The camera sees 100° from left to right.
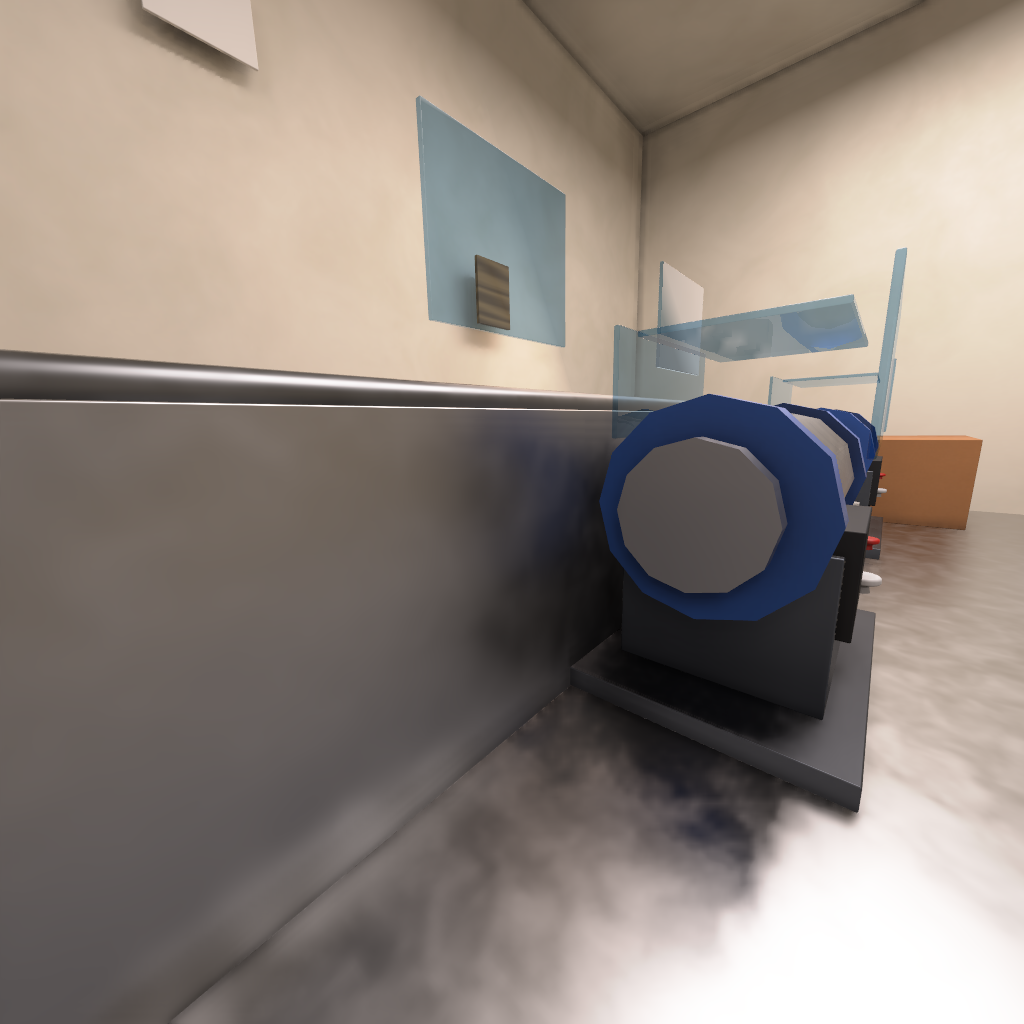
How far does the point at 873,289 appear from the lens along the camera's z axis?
2012 mm

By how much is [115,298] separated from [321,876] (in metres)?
1.206

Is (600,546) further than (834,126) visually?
No

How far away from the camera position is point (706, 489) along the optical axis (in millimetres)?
438

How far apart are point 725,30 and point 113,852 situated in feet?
10.099

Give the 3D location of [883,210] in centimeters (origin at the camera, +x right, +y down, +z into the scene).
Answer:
(170.2, -138.2, 194.7)

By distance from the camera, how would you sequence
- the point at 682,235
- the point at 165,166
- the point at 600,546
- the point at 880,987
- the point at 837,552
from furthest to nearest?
the point at 682,235, the point at 165,166, the point at 600,546, the point at 837,552, the point at 880,987

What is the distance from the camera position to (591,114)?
7.074ft

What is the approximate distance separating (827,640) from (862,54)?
2.889 metres

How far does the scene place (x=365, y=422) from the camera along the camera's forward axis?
13.32 inches

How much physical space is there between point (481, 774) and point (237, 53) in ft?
5.260

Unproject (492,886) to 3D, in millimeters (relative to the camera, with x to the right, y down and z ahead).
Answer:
(-16, 317, 360)

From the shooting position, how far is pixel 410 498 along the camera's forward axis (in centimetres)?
37.9

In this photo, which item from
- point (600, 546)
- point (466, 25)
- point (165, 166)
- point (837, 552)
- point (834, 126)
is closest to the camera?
point (837, 552)

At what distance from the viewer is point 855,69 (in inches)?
76.01

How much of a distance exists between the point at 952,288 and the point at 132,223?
2923mm

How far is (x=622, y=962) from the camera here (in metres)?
0.307

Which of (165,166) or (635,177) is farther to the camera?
(635,177)

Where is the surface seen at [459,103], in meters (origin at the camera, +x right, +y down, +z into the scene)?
(-0.192, -1.494, 1.554)

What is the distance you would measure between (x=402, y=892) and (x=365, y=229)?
1607 millimetres

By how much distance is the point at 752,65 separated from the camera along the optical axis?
2.069 meters

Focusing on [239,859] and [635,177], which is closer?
[239,859]

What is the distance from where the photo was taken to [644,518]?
48.8cm
